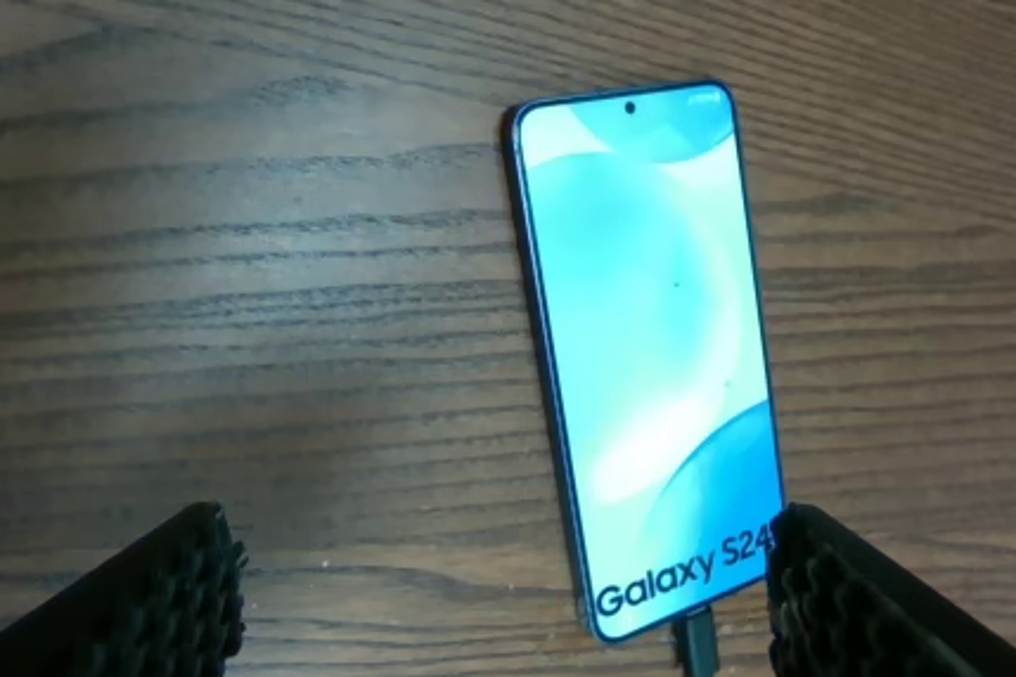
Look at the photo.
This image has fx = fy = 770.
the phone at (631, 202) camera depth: 22.2 cm.
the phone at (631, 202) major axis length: 15.8 cm.
